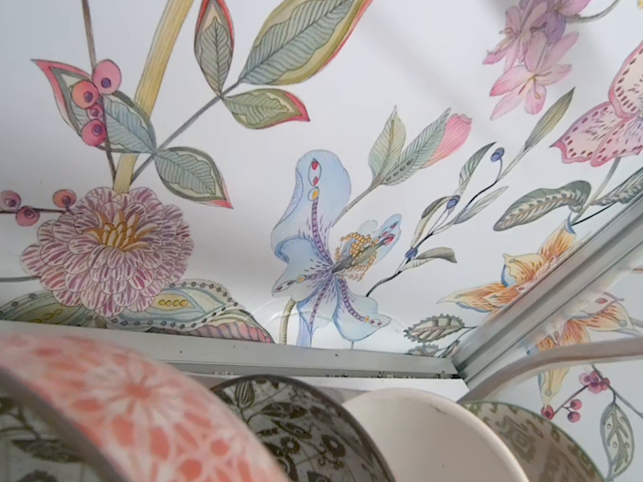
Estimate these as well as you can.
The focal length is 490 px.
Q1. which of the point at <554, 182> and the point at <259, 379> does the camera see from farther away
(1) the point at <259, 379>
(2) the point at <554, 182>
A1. (2) the point at <554, 182>

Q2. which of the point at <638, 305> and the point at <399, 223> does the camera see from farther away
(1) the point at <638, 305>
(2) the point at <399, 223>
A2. (1) the point at <638, 305>

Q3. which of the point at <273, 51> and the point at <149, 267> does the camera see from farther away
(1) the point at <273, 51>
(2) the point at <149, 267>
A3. (2) the point at <149, 267>

